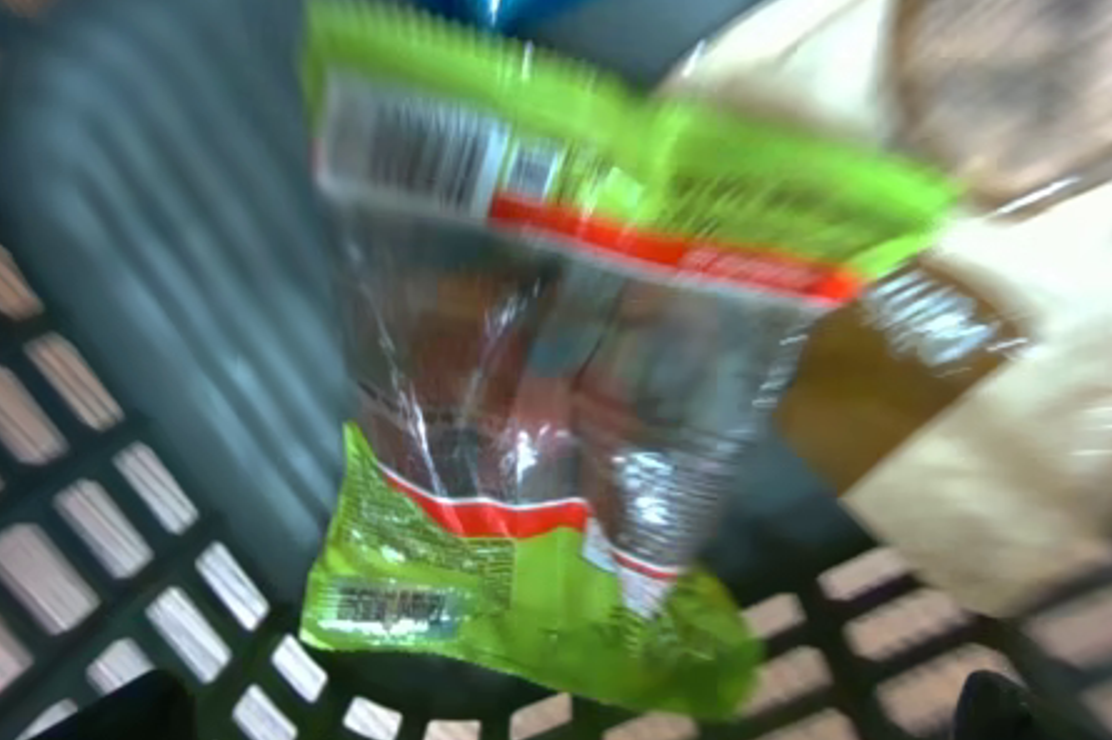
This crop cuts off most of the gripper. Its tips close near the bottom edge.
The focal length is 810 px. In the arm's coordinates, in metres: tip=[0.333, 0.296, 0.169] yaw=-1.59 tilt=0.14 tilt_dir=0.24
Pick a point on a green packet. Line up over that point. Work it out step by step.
Green packet: at (575, 391)
Spot straight below the gripper: (573, 442)
Error right in the picture ≈ 0.000 m
Error up in the picture ≈ 0.012 m
Picture right, in the arm's axes = (cos(yaw), sin(yaw)) = (cos(-1.59), sin(-1.59)) = (-0.019, -1.000)
Picture up, in the arm's axes = (-sin(yaw), cos(yaw)) = (1.000, -0.019)
Move = error right · picture right + error up · picture up = 0.000 · (-0.019, -1.000) + 0.012 · (1.000, -0.019) = (0.012, 0.000) m
New position = tip + move = (0.333, 0.296) + (0.012, 0.000) = (0.345, 0.296) m
Distance to move = √(0.012² + 0.000²) = 0.012 m
Lined up before the move (within 0.02 m)? 0.012 < 0.02, so yes
